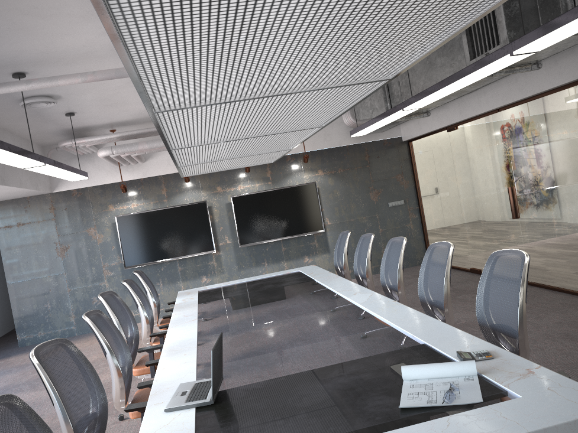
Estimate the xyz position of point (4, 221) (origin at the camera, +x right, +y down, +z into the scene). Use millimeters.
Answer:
(-4880, 91, 8995)

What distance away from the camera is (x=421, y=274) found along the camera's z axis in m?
4.42

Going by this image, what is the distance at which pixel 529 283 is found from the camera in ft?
23.4

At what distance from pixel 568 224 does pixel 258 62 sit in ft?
17.4

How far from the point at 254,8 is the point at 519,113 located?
6007 millimetres

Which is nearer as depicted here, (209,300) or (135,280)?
(209,300)

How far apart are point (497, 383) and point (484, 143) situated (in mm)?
5888

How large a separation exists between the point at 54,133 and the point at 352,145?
5220 millimetres

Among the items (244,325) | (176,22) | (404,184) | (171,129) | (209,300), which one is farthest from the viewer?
(404,184)

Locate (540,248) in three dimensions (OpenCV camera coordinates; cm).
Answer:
(325, 41, 679)

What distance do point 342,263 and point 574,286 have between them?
110 inches

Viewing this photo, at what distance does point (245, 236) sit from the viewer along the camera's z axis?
31.4 feet

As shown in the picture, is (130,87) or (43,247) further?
(43,247)

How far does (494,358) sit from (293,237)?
23.8 feet

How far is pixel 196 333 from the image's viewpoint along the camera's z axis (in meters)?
4.40

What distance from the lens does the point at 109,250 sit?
9282mm

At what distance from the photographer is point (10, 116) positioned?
657cm

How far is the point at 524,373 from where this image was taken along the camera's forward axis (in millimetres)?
2420

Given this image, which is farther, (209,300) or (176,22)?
(209,300)

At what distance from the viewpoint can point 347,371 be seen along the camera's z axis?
9.36 ft

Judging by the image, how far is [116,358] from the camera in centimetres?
363

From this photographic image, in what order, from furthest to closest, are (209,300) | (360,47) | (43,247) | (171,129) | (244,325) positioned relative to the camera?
(43,247)
(209,300)
(244,325)
(171,129)
(360,47)

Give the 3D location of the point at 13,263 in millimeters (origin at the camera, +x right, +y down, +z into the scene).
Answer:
(-4731, 804, 9022)
